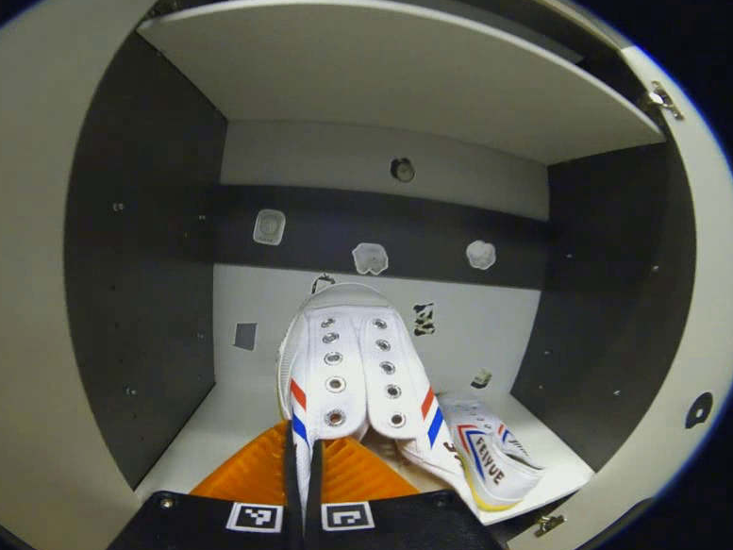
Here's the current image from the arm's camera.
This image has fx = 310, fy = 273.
Which one is farther, camera-wise: pixel 327,103 or pixel 156,390?
A. pixel 156,390
B. pixel 327,103
-> B
Between pixel 350,202 and pixel 168,452, what's the distance?
A. 1457 millimetres
B. 623 millimetres
C. 407 millimetres
D. 953 millimetres
-> C
Please report the distance between the lens and pixel 168,452.
A. 75 millimetres
B. 197 millimetres
C. 121 millimetres
D. 320 millimetres
-> B
Depth to pixel 178,146, please.
A. 203 millimetres
B. 361 millimetres
-> A
closest to cam between pixel 326,59 and pixel 500,125?
A. pixel 500,125
B. pixel 326,59
-> B
Say the depth of pixel 350,202.
A. 402 millimetres
B. 613 millimetres
C. 263 millimetres
-> A
I need the actual distance from pixel 156,390 to pixel 500,125, not the on-screen one.
A. 1141 millimetres
B. 523 millimetres
C. 110 millimetres
D. 240 millimetres
-> B
What's the 3D distance pixel 326,59 to pixel 178,146?
A. 166 millimetres
B. 81 millimetres
C. 693 millimetres
D. 339 millimetres
-> A
